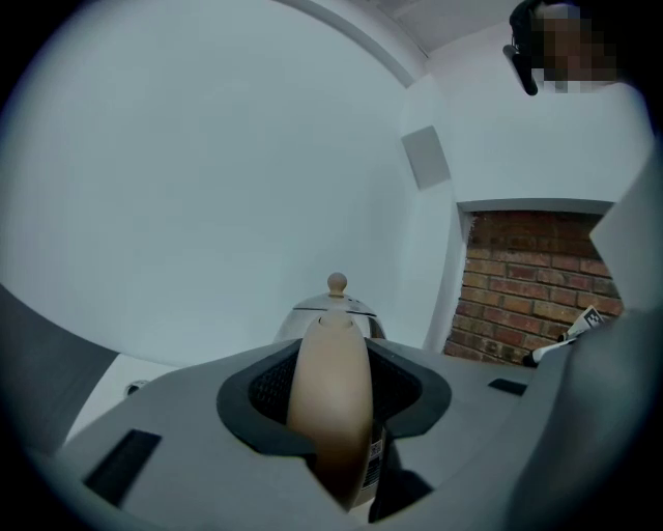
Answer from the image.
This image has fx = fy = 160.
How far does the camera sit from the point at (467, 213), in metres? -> 0.51 metres
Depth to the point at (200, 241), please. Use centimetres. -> 23 centimetres
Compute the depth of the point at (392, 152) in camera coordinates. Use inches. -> 18 inches
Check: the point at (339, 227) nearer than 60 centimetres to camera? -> yes
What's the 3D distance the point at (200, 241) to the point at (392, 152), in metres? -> 0.61 metres
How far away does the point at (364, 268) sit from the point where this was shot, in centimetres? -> 44 centimetres
